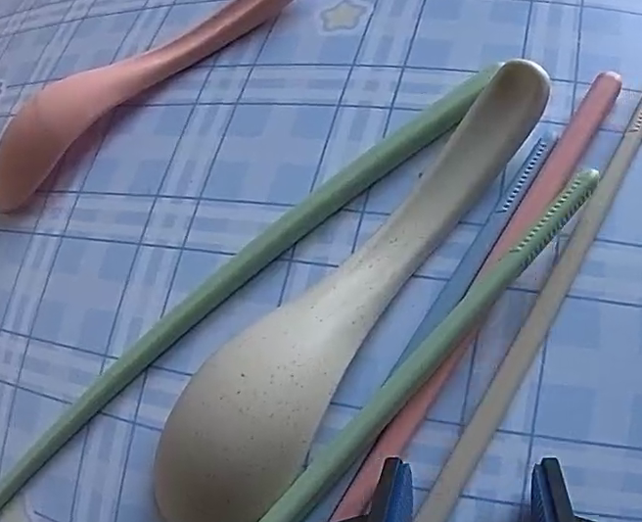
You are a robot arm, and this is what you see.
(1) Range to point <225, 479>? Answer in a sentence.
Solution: The estimated depth of point <225, 479> from the camera is 12.8 cm.
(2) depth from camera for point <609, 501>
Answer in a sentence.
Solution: By my estimate, point <609, 501> is 11.3 cm from the camera.
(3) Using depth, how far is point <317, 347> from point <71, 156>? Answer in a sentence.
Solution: The actual distance between point <317, 347> and point <71, 156> is close to 12.8 cm.
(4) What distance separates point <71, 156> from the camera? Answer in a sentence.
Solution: The distance between the lens and point <71, 156> is 20.5 cm.
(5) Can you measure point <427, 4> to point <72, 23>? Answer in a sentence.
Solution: The distance of point <427, 4> from point <72, 23> is about 16.1 cm.
